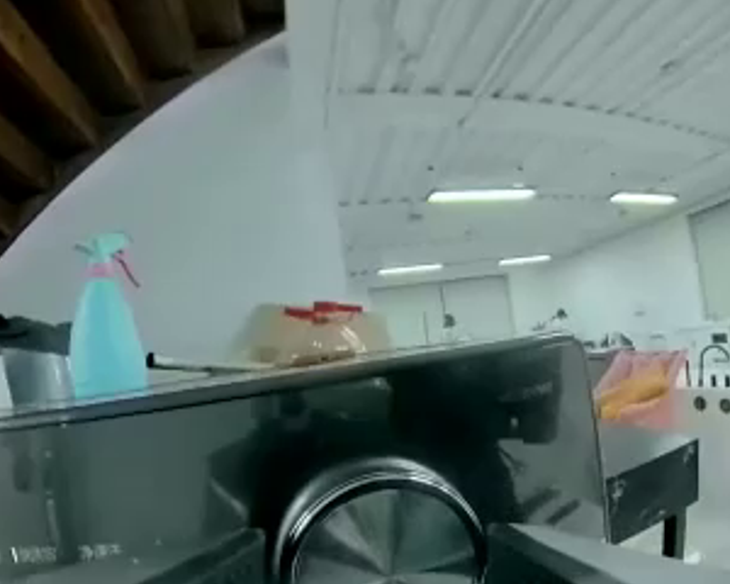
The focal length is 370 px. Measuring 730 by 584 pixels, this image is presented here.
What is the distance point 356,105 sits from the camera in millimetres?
2526

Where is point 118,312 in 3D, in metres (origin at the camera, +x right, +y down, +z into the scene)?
(-0.271, 0.017, 0.366)

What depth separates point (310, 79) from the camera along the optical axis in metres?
1.93

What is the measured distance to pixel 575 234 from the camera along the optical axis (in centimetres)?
560.4

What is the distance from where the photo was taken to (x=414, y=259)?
566.6 centimetres

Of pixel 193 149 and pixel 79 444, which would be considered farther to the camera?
pixel 193 149

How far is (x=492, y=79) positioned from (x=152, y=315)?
261.8 centimetres

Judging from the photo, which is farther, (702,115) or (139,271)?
(702,115)

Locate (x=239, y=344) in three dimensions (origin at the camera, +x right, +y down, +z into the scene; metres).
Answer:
(-0.539, 0.217, 1.533)

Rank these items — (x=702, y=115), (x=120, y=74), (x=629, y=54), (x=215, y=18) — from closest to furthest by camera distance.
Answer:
(x=120, y=74) < (x=215, y=18) < (x=629, y=54) < (x=702, y=115)

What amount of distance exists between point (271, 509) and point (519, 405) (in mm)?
95

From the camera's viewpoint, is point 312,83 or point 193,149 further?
point 312,83

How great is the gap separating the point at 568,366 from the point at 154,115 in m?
2.00

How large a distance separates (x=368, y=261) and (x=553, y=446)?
218.84 inches

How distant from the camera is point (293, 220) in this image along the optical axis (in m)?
1.69

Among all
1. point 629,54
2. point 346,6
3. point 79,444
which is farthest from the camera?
point 629,54

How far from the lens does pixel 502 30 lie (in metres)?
1.98

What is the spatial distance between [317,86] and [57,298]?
5.593ft

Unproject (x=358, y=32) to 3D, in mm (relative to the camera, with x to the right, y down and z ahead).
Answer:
(-49, -1514, 1964)

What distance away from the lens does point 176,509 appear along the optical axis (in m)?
0.09

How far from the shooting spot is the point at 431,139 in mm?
3172

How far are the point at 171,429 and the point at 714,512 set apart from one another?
301.0 cm

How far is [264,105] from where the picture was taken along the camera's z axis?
5.663 feet
